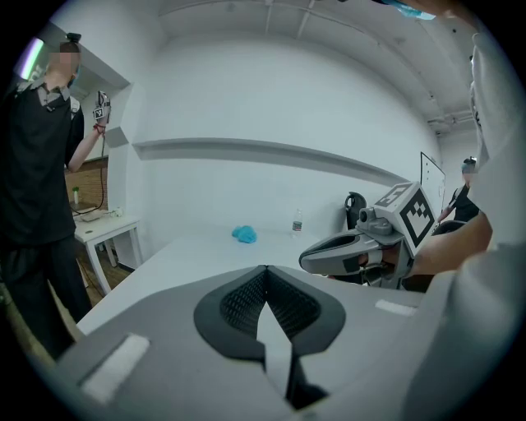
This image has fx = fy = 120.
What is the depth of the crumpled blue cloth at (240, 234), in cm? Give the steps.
Physical span ≈ 16.4 cm
Opposite edges: (232, 234), (256, 234)
Span in the image = 256 − 232 = 24 px
Depth = focal length × physical span / span in the image = 120 × 16.4 / 24 = 82.0 cm
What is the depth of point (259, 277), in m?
0.09
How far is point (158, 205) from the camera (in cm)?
105.3
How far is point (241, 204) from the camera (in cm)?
113.5
